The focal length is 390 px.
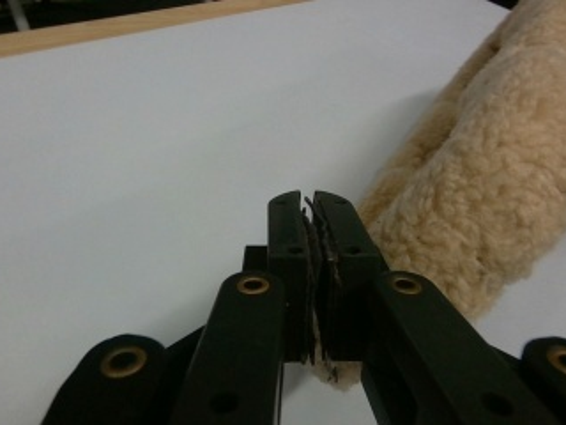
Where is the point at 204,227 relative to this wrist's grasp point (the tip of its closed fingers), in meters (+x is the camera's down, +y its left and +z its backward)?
(0.006, 0.050, -0.099)

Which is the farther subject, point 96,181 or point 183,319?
point 96,181

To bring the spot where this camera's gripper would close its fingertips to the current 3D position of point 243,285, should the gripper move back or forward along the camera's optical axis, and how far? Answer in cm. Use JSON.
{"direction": "back", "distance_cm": 3.8}

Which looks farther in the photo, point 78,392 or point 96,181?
point 96,181

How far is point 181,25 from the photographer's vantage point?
1.248 feet

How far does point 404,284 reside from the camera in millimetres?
76

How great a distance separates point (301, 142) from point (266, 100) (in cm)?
5.7

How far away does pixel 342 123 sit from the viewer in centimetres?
29.4

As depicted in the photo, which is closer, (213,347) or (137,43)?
(213,347)

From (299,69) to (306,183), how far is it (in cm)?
14.8

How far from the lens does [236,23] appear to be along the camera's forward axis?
396 millimetres

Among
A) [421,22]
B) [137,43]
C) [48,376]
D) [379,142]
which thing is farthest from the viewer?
[421,22]

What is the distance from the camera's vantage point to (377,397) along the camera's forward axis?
0.073 meters

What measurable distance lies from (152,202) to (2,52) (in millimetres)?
253

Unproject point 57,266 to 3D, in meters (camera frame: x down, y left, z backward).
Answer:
(0.026, 0.110, -0.183)

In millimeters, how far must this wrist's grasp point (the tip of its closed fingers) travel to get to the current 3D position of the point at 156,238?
117

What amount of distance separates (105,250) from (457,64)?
370mm

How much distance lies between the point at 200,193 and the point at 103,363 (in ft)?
0.577

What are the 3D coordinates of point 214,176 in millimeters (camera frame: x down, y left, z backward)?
(-23, 43, -239)

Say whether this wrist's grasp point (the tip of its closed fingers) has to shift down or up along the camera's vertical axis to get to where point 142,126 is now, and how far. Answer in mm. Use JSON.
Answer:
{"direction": "up", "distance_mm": 62}

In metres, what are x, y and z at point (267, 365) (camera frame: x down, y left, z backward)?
(0.022, 0.002, -0.055)

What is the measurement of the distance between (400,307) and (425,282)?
11 millimetres

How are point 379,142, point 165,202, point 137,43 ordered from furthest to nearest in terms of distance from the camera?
point 137,43
point 379,142
point 165,202

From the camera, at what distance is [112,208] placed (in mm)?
212

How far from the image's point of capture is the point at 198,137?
263 mm

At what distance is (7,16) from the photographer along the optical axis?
4.496 ft

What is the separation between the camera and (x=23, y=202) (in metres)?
0.206
